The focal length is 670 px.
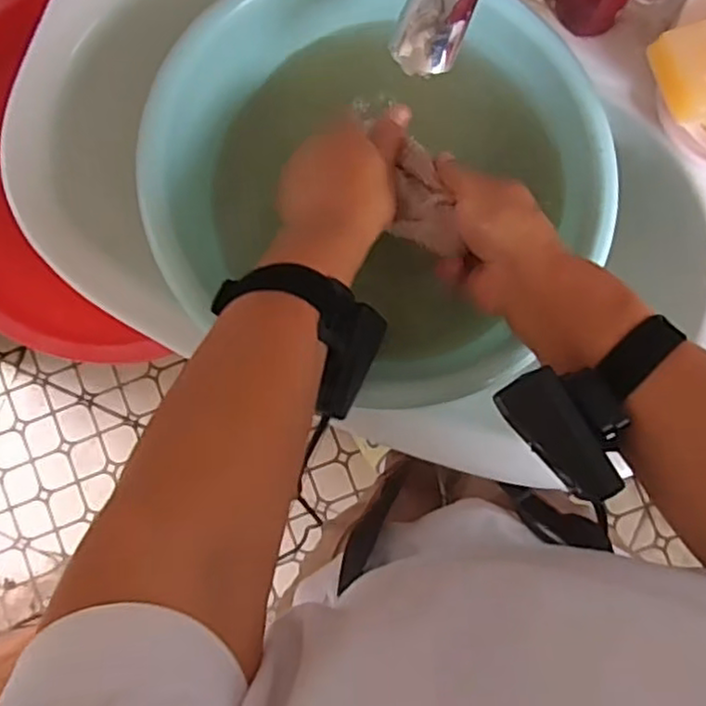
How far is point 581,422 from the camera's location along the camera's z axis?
1.094 ft

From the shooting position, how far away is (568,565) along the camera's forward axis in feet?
1.012

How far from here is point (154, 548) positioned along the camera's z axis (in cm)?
25.4

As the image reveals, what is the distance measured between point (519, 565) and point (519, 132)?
354 mm

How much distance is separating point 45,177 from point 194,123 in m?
0.143

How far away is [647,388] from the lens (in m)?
0.325

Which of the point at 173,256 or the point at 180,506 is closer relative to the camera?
the point at 180,506

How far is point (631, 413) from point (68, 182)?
0.434 meters

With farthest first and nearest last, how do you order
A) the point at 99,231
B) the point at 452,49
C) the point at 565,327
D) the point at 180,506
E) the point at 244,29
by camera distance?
the point at 99,231, the point at 244,29, the point at 452,49, the point at 565,327, the point at 180,506

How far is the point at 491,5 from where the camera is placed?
0.458 metres

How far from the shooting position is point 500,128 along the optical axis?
0.533 metres

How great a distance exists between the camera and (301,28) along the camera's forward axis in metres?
0.473

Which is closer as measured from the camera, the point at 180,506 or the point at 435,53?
the point at 180,506

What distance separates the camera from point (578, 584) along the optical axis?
28.6 cm

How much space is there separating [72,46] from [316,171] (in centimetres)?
23.9

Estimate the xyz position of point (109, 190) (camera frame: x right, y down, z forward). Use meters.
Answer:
(-0.193, -0.131, 0.535)

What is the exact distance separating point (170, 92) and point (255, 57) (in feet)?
0.246

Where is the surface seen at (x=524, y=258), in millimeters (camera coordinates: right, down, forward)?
(96, -54, 370)

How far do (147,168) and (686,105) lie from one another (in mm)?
347

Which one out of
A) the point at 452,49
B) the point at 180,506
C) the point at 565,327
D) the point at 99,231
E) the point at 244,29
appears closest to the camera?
the point at 180,506

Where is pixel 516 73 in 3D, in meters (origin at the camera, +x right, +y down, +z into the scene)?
(0.121, -0.208, 0.479)

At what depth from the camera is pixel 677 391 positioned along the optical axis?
1.045 feet

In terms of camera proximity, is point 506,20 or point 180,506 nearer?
point 180,506
